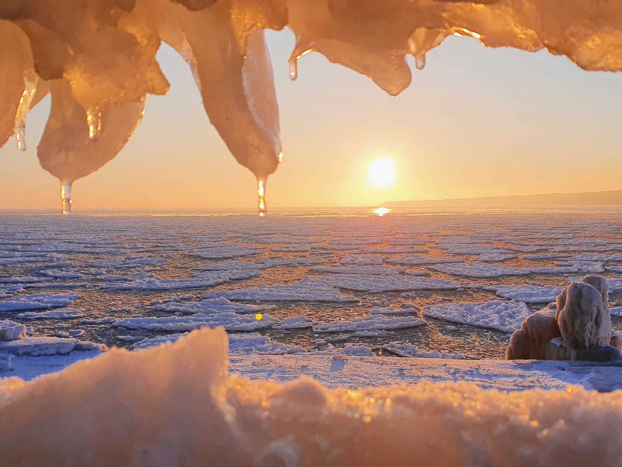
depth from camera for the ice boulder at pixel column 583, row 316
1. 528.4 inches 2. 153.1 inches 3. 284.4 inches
2
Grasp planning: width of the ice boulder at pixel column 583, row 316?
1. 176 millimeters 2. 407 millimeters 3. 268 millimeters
2
